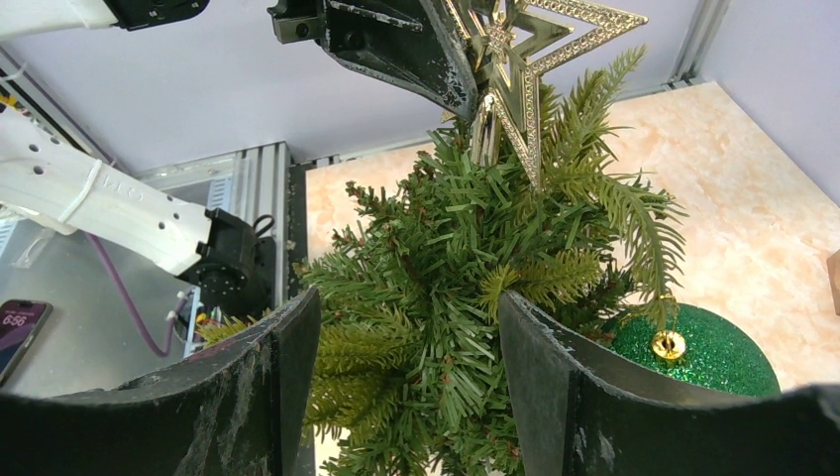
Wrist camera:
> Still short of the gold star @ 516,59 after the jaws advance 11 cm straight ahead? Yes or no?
no
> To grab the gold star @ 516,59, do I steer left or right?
right
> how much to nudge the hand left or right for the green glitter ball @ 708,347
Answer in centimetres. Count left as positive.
-11.8
